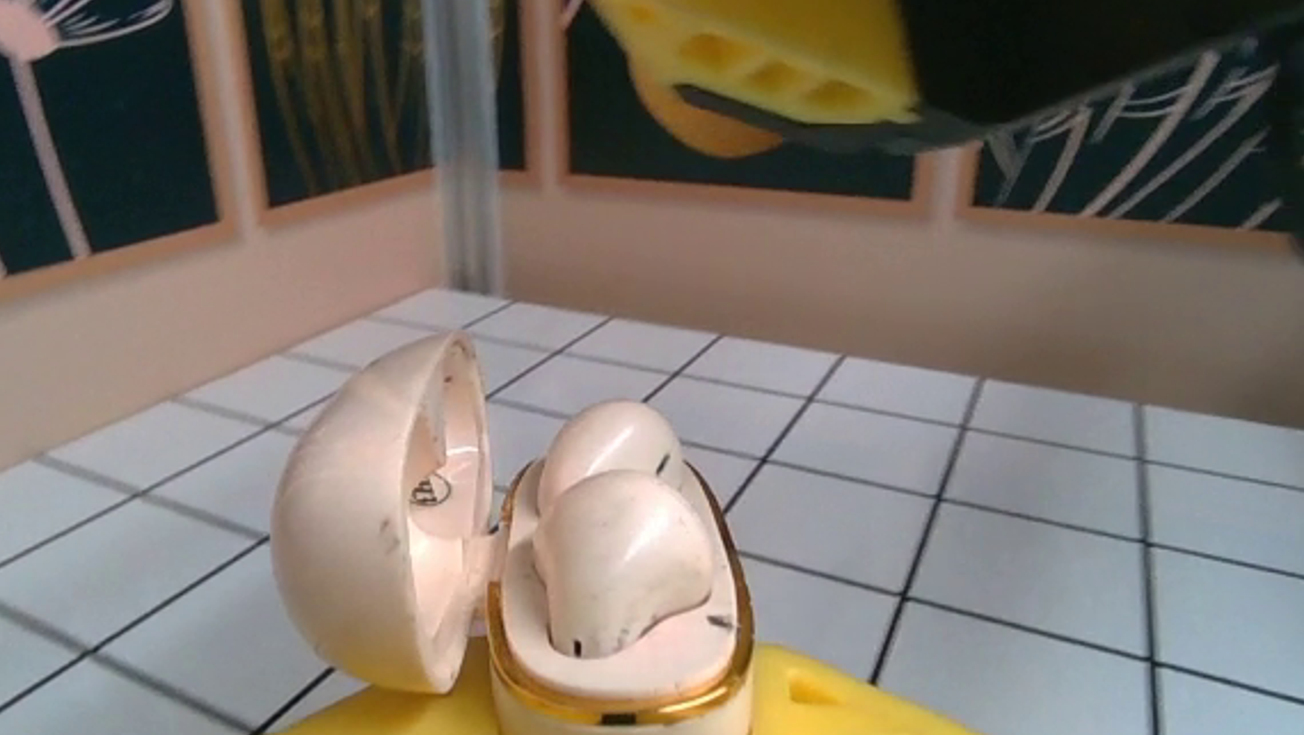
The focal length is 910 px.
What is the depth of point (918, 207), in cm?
69.7
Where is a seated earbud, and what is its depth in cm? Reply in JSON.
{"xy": [623, 543], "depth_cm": 6.9}
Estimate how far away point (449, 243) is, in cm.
88.8
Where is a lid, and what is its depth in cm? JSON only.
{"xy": [383, 548], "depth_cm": 6.4}
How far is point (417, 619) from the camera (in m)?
0.066
